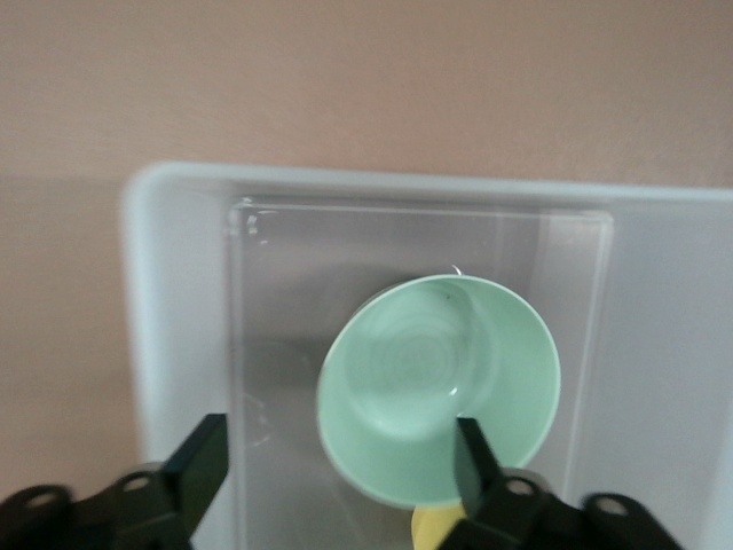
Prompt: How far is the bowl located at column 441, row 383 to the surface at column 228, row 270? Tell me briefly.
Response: Close to 0.141 metres.

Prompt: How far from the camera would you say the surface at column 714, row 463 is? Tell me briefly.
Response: The camera is 0.315 metres from the surface at column 714, row 463.

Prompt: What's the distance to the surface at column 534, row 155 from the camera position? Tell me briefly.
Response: Approximately 0.252 metres.

